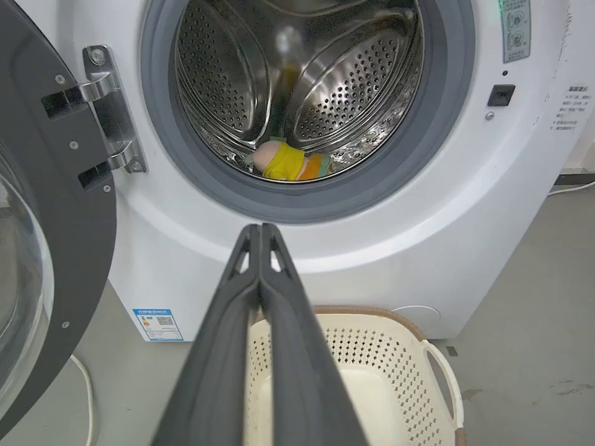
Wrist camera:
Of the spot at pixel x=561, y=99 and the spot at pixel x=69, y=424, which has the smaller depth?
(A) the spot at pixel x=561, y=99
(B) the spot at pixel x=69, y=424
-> A
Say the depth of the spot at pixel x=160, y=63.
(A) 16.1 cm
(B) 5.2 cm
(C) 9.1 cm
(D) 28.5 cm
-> D
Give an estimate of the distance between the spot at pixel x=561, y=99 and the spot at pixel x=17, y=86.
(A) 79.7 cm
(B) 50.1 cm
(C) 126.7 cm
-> B
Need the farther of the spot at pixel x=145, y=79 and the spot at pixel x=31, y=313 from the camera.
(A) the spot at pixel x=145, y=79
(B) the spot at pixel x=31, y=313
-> A
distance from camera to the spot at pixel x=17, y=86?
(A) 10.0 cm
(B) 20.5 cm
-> B
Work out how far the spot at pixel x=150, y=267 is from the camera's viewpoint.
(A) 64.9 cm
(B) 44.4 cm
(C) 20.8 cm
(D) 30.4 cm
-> B
